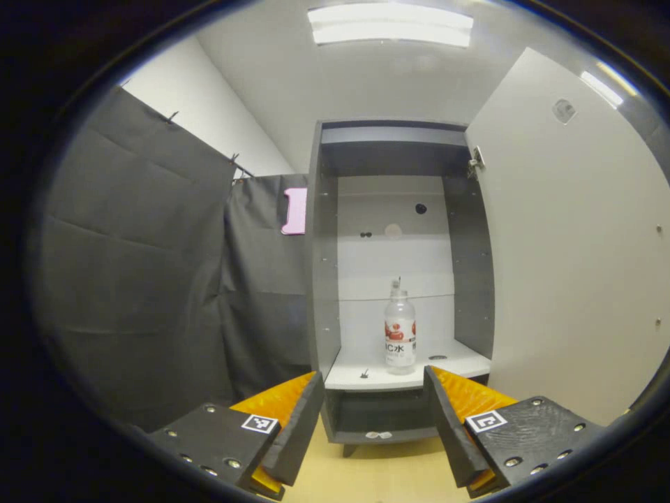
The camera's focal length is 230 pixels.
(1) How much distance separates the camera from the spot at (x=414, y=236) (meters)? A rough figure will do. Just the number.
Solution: 0.68
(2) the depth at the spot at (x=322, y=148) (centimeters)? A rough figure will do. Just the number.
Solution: 52
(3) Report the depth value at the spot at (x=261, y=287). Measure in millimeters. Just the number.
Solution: 1062
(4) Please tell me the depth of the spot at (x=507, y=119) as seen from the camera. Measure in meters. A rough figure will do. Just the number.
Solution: 0.25
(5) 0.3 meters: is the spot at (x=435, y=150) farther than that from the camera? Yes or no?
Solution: Yes.
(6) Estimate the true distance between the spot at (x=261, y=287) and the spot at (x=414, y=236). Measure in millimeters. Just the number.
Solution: 773
